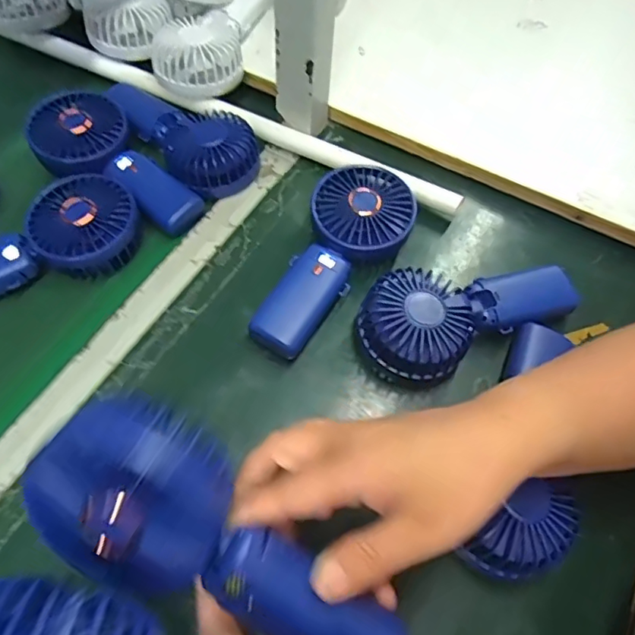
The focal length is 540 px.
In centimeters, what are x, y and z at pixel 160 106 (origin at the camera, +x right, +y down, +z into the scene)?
(-15.6, -21.0, 52.9)

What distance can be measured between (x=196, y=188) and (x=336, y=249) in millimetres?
149

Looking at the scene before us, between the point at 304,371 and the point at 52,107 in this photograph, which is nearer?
the point at 304,371

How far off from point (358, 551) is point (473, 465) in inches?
2.60

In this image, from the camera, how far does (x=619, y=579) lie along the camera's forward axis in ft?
1.193

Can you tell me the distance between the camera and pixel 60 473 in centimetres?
23.0

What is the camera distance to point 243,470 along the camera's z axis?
291 millimetres

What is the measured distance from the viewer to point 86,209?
1.452 ft

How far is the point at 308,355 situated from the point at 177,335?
10.4cm

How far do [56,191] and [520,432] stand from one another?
40.4 cm

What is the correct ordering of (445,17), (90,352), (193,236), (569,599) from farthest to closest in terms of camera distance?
(445,17)
(193,236)
(90,352)
(569,599)

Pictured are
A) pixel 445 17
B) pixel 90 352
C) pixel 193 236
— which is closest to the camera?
pixel 90 352

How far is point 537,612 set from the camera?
350mm

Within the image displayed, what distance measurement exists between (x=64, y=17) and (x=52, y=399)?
0.425 metres

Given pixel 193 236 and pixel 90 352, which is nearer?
pixel 90 352

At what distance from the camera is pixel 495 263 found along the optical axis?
19.33 inches

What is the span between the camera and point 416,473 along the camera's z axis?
0.251 meters

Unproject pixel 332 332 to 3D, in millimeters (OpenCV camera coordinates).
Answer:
(12, 12, 441)

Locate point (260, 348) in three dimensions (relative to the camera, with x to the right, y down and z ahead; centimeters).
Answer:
(-4.4, 2.4, 42.4)

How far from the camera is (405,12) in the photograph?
651 mm

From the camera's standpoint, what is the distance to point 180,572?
0.238m

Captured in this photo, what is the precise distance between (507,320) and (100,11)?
1.584 ft

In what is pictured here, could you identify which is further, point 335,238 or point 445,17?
point 445,17
